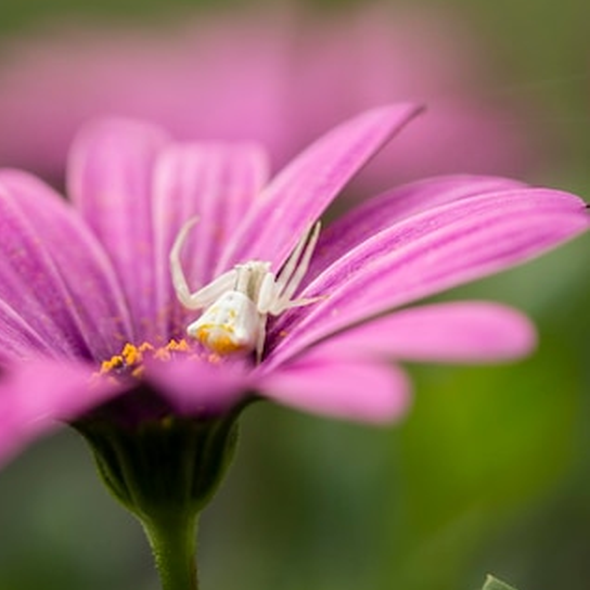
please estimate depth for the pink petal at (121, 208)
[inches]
7.2
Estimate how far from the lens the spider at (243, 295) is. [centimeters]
16.9
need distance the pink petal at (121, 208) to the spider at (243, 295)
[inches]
0.6
